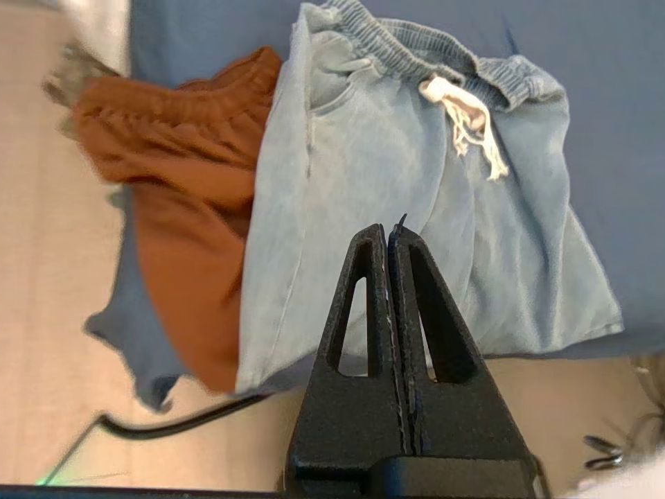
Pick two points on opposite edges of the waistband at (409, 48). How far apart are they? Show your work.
Real span ≈ 29.6 cm
Edge pixels: (335, 23), (543, 94)
Span in the image = √((543 − 335)² + (94 − 23)²) = 220 px
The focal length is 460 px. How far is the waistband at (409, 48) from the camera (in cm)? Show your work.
Distance from the camera = focal length × real span ÷ span in the image = 460 × 29.6 ÷ 220 = 61.9 cm
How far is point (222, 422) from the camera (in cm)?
105.1
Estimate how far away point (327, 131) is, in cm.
52.8
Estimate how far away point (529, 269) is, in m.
0.593
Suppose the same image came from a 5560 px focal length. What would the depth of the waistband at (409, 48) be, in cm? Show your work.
Distance from the camera = focal length × real span ÷ span in the image = 5560 × 29.6 ÷ 220 = 748.1 cm
